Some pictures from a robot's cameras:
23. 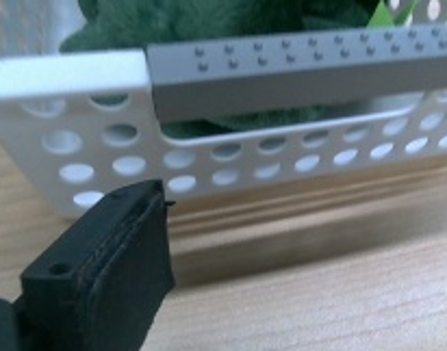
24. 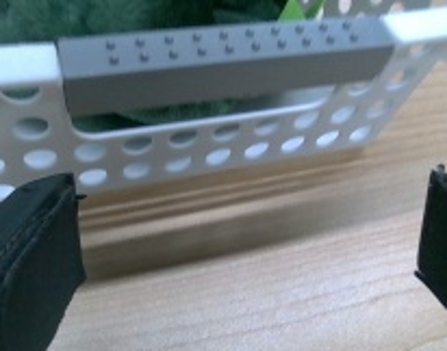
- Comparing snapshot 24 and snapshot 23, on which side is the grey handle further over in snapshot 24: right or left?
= left
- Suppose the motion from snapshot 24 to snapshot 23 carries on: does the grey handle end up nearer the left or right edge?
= right
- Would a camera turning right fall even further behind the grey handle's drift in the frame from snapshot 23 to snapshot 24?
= yes
